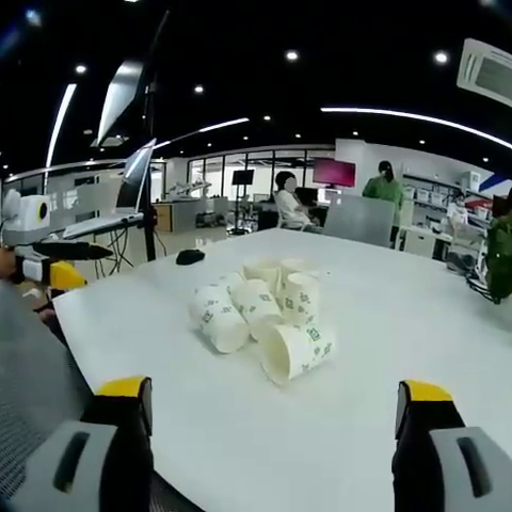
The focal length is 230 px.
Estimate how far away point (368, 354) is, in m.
0.307
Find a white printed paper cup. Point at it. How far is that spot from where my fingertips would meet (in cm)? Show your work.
Where the fingertips would meet: at (291, 367), depth ~ 12.8 cm
White printed paper cup: at (299, 298), depth ~ 34.2 cm
Forward = object depth - fingertip depth = 34.2 - 12.8 = 21.4 cm
Right of the fingertips ~ 2.9 cm
Down from the fingertips ~ -2.2 cm
Distance = sqrt(forward**2 + right**2 + down**2) = sqrt(21.4**2 + 2.9**2 + (-2.2)**2) = 21.7 cm
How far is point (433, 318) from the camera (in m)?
0.407
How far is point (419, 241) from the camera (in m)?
2.312
